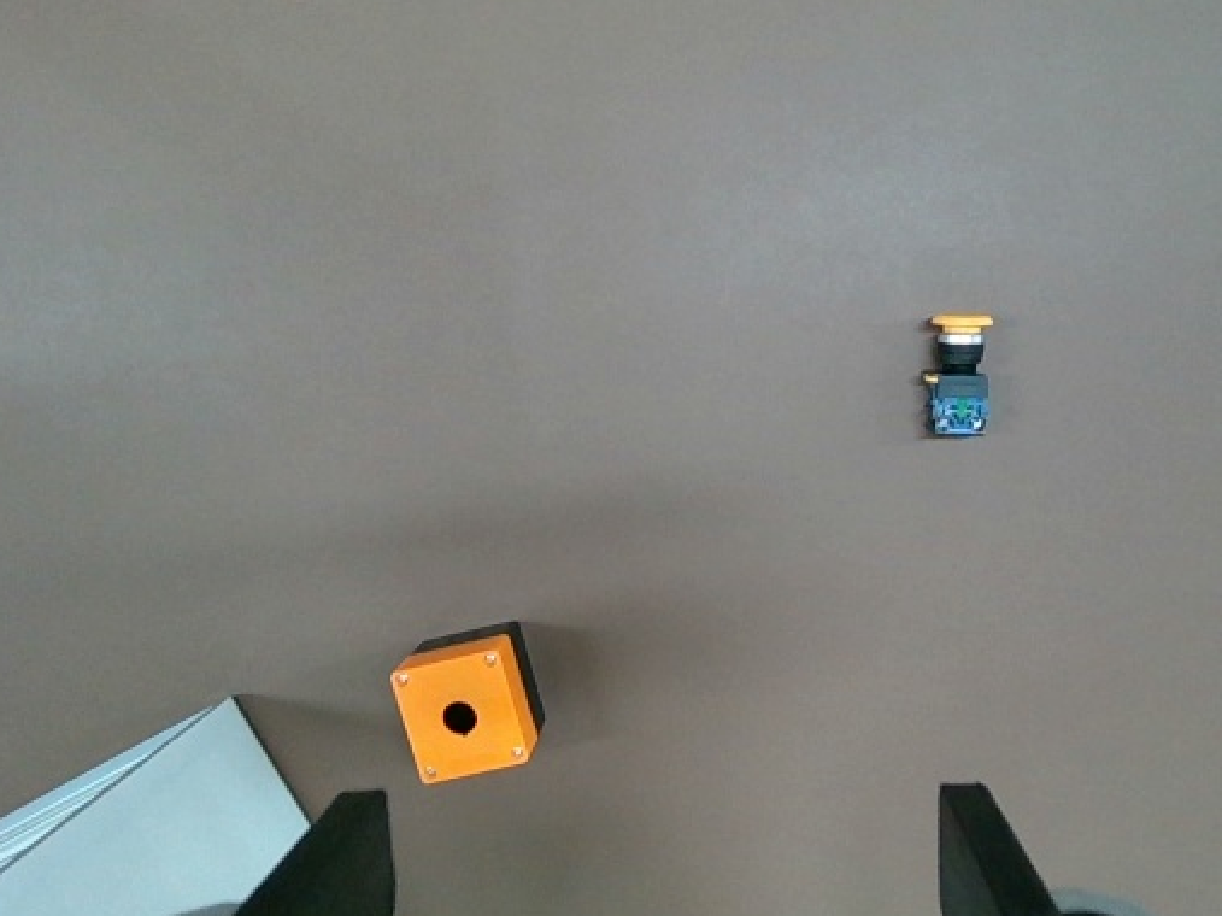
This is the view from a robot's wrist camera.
Jaw opening for the orange box, in centimetres?
8.4 cm
Estimate how far from the lens the orange box is. Report lengths in centimetres.
58.9 cm
